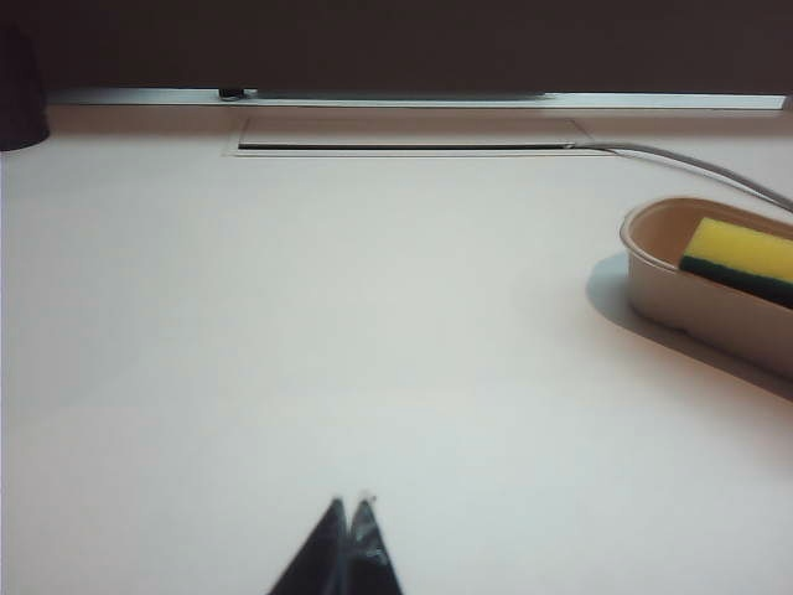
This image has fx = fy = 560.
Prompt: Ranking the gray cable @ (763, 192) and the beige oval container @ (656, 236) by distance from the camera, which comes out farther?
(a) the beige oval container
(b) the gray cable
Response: (b)

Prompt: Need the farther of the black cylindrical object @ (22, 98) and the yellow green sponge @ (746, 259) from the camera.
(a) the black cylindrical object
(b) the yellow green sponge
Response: (a)

